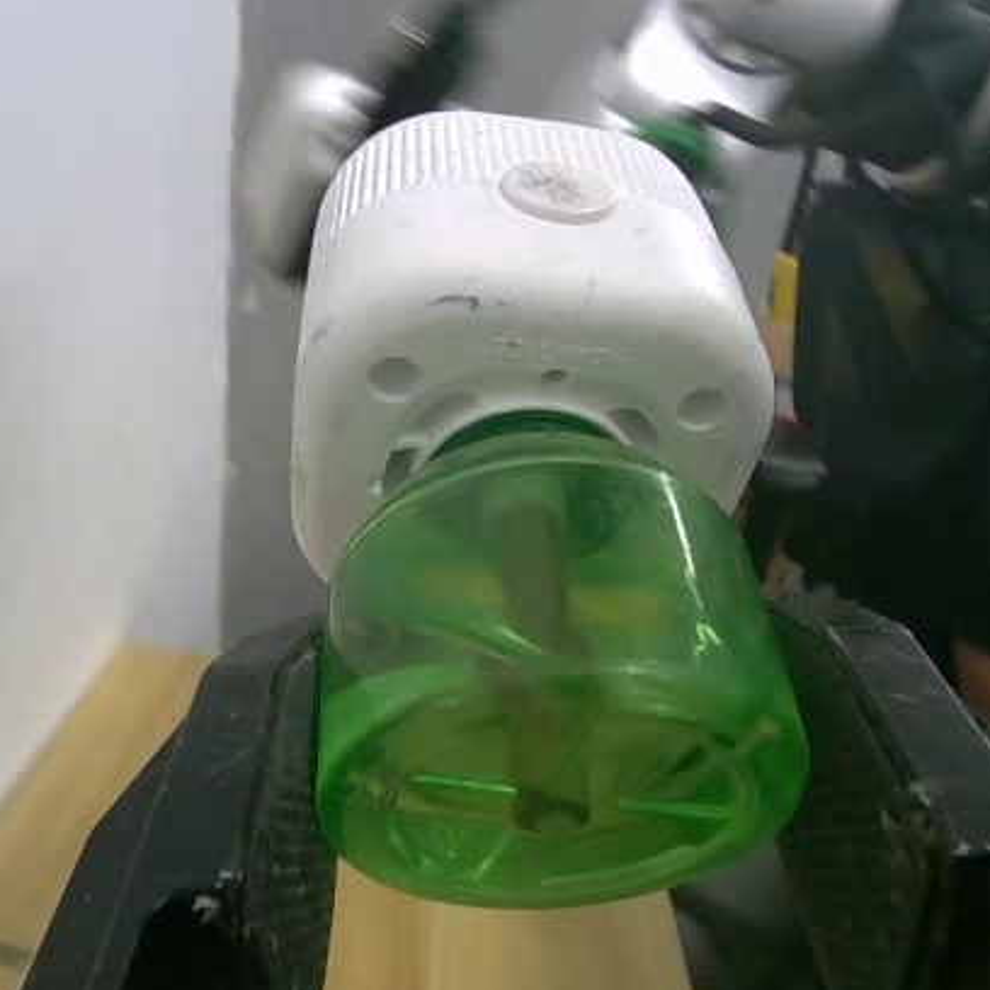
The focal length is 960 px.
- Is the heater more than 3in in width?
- nope
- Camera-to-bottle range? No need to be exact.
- Its depth is about 3in.
